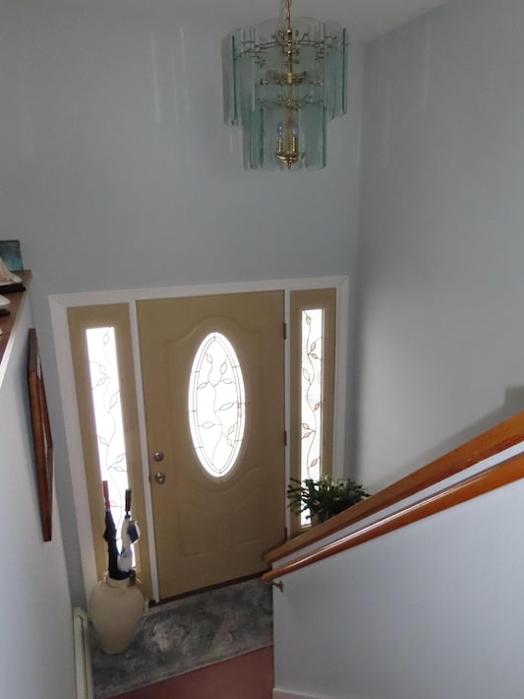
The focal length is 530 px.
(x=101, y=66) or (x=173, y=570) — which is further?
(x=173, y=570)

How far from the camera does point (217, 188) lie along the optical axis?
9.72 ft

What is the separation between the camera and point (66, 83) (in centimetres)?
259

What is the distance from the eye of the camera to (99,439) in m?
3.14

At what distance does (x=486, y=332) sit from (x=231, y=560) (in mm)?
2349

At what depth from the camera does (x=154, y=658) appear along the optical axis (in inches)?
126

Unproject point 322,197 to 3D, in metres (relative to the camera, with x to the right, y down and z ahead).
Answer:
(0.36, -0.91, 3.17)

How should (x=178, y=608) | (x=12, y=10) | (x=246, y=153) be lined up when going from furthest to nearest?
(x=178, y=608)
(x=246, y=153)
(x=12, y=10)

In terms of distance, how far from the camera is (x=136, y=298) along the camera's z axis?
9.77 feet

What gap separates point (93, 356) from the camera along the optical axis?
3.02 meters

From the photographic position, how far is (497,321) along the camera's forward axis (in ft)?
7.47

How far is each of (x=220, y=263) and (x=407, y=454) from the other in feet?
5.04

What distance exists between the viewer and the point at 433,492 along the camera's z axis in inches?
51.7

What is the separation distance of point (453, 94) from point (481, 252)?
2.38ft

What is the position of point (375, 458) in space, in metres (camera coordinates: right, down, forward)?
(0.73, 0.70, 3.40)

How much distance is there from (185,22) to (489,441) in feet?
8.32

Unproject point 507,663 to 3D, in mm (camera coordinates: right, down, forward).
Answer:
(538, 686, 1152)

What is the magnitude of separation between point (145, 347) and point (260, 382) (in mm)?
753

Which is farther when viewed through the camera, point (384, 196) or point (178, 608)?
point (178, 608)

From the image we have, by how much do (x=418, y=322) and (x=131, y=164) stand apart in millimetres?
1724

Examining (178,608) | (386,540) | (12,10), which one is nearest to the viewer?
(386,540)

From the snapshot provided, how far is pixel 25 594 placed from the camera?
1261 millimetres
